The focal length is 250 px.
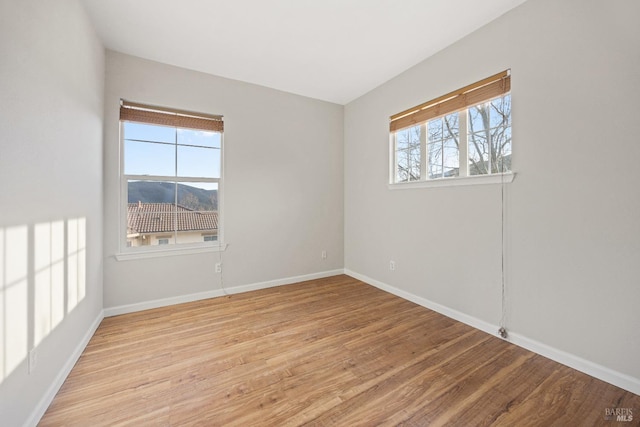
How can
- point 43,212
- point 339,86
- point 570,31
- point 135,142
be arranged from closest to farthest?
point 43,212 → point 570,31 → point 135,142 → point 339,86

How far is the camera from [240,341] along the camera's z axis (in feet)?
7.18

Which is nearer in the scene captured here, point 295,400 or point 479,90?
point 295,400

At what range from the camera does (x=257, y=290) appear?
3.47m

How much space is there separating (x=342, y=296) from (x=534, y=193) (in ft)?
7.33

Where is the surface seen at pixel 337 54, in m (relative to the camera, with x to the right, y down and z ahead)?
(0.19, -1.75, 2.79)

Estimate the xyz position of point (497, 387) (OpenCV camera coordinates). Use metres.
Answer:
(1.15, 1.12, 1.63)

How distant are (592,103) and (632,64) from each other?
0.82 feet

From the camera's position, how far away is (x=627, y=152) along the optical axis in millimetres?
1603

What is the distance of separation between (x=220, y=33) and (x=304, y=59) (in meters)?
0.90

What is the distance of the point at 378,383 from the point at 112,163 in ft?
10.5

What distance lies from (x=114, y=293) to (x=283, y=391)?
226cm

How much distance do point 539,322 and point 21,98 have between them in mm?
3597

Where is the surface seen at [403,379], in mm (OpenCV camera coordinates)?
(564, 1121, 1711)

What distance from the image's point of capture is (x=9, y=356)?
44.9 inches

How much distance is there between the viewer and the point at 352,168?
160 inches

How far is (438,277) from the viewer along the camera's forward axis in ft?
9.09

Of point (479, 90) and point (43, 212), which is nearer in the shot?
point (43, 212)

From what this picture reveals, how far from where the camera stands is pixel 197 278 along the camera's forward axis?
123 inches

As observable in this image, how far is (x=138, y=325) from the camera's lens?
2477 millimetres

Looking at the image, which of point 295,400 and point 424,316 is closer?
point 295,400

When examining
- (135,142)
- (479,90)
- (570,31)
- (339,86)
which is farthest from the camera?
(339,86)

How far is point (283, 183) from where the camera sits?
3.69 metres
